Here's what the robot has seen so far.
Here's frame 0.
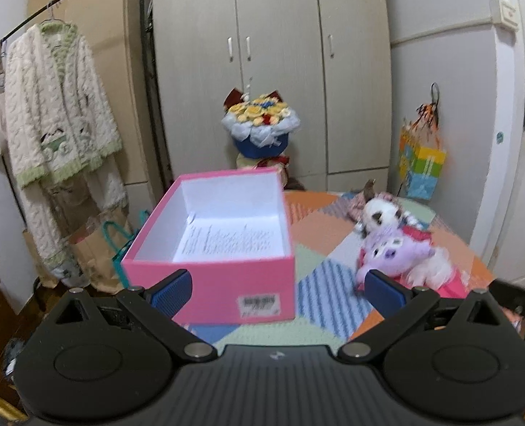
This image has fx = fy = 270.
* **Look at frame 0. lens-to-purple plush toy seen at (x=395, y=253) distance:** 318mm.
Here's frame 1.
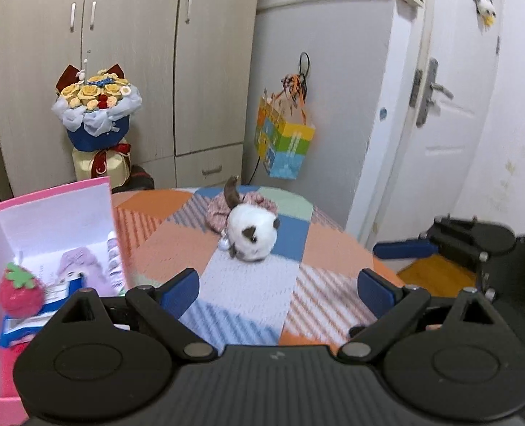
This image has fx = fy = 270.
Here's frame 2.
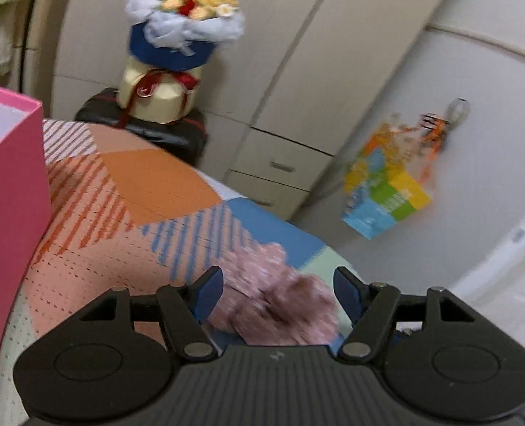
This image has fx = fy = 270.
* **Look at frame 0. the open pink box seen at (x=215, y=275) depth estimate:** 287mm.
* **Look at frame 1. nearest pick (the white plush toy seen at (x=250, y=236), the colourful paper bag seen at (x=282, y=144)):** The white plush toy.
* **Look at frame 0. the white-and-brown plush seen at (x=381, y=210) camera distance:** 437mm.
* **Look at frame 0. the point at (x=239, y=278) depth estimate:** 289mm.
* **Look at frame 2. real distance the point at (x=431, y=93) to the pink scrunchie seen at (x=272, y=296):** 755mm.
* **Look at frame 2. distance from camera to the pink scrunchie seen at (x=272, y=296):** 193mm.
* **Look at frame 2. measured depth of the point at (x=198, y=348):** 63mm.
